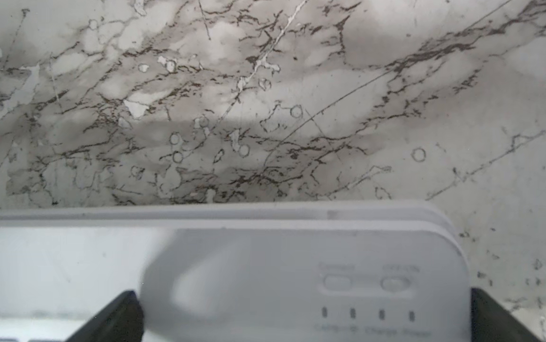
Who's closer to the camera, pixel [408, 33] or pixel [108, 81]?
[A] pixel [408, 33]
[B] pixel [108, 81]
[A]
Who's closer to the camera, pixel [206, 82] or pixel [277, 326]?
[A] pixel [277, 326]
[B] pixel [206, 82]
[A]
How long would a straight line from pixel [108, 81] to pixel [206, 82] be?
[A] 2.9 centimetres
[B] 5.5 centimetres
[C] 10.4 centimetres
[B]
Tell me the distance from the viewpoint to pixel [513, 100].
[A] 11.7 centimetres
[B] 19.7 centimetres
[A]
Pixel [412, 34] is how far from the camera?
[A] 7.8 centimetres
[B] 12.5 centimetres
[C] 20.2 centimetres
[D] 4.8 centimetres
[B]
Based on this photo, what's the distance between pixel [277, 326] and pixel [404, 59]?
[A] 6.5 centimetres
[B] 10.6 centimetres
[B]
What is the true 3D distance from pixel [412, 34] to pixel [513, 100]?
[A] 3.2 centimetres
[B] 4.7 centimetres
[B]
